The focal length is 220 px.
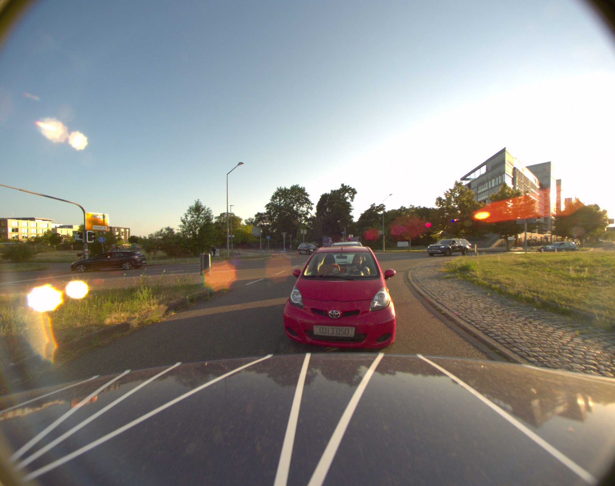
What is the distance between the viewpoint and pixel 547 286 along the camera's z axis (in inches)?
244

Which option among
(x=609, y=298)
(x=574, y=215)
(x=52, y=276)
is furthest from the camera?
(x=574, y=215)

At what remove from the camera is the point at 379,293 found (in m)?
3.19

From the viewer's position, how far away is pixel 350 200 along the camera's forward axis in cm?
5053

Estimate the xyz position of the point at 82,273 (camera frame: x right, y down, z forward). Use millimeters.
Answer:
(-15673, 1964, 14954)

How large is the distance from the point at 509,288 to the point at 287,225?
67.9m

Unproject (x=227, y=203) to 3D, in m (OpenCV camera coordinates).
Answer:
(-8.98, -4.68, 23.94)

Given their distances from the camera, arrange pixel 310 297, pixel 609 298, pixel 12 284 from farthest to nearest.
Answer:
pixel 12 284 → pixel 609 298 → pixel 310 297

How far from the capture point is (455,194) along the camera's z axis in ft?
132

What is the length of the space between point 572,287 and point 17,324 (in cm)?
1321

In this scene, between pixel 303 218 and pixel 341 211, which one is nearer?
pixel 341 211

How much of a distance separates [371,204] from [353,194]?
28507 millimetres

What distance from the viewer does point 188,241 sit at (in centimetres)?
2918

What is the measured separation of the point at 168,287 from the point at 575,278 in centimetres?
1294

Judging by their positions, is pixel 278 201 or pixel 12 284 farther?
pixel 278 201

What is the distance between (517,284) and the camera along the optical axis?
256 inches

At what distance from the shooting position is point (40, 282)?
11256 millimetres

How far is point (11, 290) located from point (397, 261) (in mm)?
21756

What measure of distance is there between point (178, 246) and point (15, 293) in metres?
18.7

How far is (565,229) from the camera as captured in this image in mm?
50744

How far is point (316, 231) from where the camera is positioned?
52.1 metres

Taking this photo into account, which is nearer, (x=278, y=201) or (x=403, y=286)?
(x=403, y=286)

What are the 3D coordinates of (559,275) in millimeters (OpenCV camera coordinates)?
(8961, 1072, 7703)
